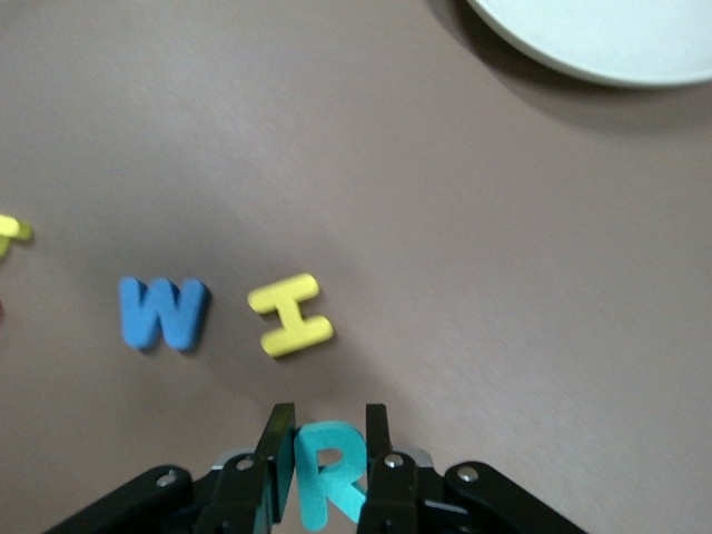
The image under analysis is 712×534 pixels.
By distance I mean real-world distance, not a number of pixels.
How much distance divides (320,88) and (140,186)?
102 millimetres

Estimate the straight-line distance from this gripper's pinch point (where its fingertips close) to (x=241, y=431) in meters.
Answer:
0.053

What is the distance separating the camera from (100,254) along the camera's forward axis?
0.677ft

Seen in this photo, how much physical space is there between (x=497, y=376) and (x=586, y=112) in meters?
0.138

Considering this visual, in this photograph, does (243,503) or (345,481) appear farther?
(345,481)

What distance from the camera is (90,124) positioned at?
0.709ft

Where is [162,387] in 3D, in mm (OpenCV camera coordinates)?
(-90, 55, 197)

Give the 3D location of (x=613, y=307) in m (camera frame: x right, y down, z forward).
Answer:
(0.120, 0.018, 0.200)

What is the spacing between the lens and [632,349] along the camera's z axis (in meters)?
0.198

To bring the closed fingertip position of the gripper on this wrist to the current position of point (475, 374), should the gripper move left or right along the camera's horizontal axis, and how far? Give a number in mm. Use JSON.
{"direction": "right", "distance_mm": 64}

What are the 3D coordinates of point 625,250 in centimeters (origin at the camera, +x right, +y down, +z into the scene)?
(12.8, -0.9, 20.4)

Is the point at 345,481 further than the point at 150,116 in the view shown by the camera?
No

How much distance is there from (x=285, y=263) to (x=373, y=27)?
13.1 centimetres

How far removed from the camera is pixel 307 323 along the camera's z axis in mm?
193

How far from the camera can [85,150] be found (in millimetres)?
214

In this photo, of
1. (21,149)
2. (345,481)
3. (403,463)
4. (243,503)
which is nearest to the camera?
(243,503)

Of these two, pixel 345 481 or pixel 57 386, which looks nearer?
pixel 345 481

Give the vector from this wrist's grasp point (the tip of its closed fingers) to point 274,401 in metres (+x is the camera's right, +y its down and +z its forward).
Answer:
(-0.027, 0.001, 0.032)

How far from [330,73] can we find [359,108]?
0.079 feet

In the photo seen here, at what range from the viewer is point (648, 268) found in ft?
0.666

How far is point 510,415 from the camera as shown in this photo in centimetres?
19.4

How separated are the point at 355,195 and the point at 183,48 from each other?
0.120m

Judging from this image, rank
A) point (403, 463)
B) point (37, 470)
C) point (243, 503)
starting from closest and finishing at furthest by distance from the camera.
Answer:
point (243, 503) → point (403, 463) → point (37, 470)

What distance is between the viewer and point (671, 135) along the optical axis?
0.696 ft

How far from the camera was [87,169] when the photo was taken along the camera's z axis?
0.698 feet

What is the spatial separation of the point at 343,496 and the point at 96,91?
0.224 meters

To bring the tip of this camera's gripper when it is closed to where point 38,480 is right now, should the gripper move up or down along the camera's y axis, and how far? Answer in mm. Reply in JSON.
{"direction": "down", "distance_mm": 35}
